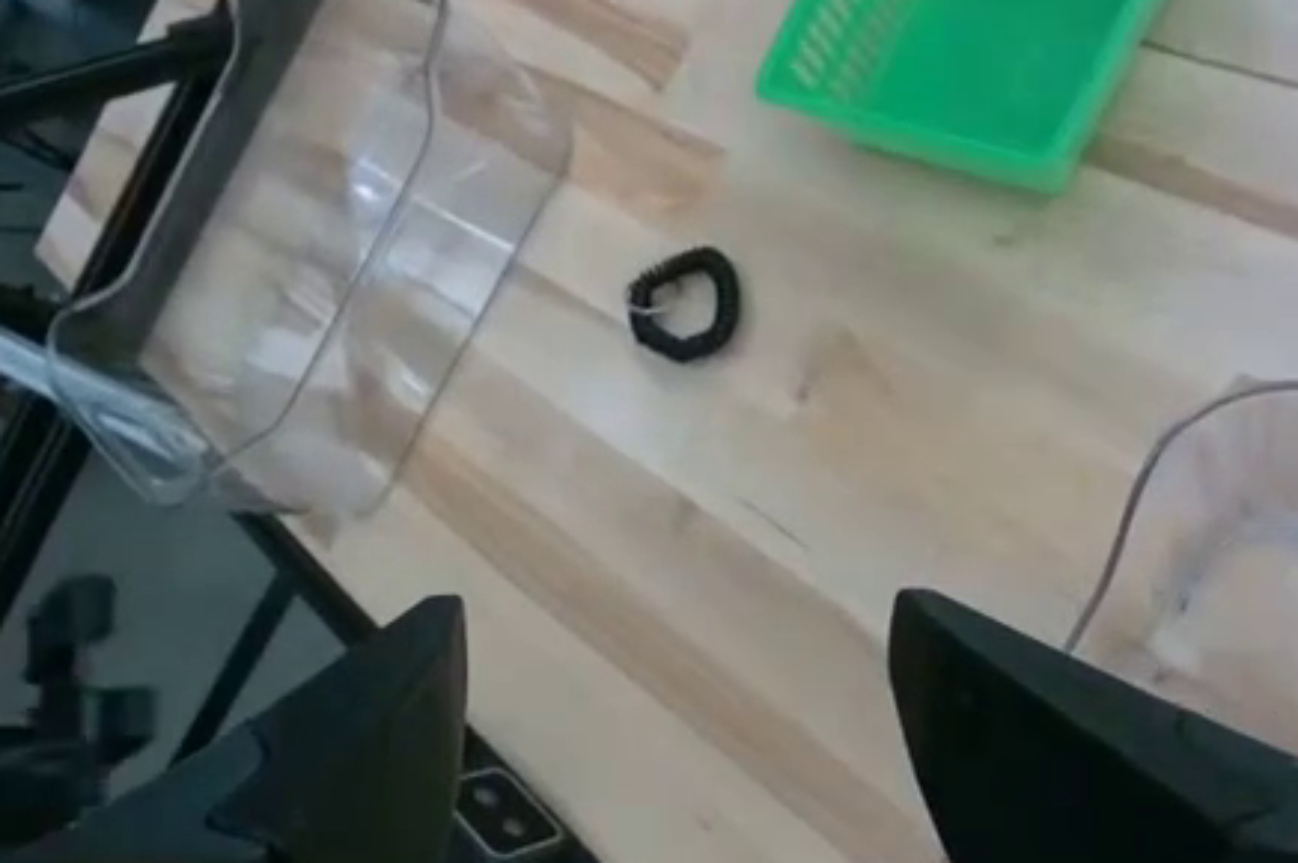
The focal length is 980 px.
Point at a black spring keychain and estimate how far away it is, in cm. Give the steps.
Location: (686, 349)
Endpoints: (684, 254), (684, 361)
Span in the image = 361 - 254 = 107 px
Physical span ~ 4.7 cm
Depth = focal length * physical span / span in the image = 980 * 4.7 / 107 = 43.0 cm
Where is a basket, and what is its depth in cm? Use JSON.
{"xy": [951, 52], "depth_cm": 36.0}
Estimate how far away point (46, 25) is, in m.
2.189
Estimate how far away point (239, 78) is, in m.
0.582
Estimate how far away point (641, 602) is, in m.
0.398
